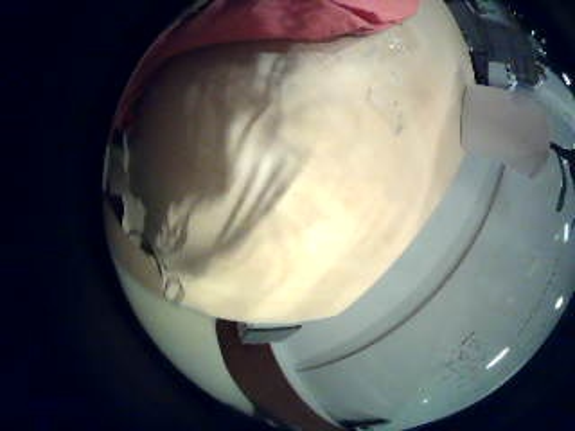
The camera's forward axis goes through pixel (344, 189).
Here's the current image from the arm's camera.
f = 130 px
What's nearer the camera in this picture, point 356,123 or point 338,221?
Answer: Point 356,123.
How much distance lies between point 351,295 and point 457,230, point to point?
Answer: About 24.8 inches.
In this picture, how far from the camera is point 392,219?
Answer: About 7.6 inches.
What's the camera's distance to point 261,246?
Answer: About 3.9 inches.
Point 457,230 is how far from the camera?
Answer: About 21.3 inches.
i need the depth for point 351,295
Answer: About 9.9 inches.
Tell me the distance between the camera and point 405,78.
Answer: About 4.1 inches.
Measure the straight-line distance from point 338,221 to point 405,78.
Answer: About 6.5 inches.
